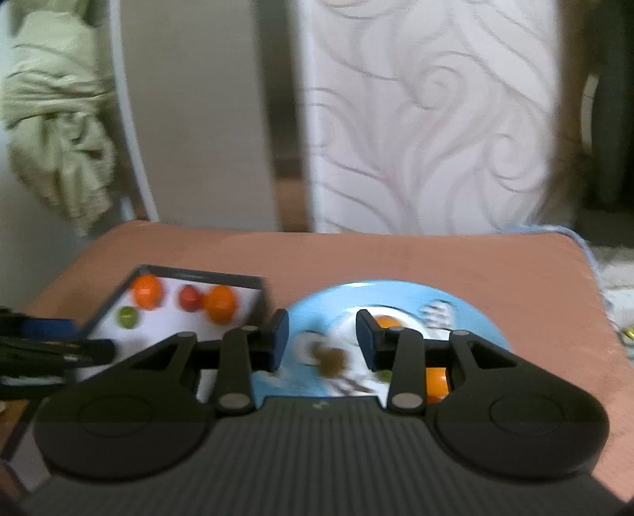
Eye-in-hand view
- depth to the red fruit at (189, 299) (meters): 0.28
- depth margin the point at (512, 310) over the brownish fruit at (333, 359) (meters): 0.05
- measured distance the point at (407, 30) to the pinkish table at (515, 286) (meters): 0.38
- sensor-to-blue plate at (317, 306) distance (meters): 0.26
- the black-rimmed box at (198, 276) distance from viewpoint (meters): 0.30
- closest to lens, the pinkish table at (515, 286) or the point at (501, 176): pinkish table at (515, 286)
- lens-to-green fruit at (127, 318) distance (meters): 0.27
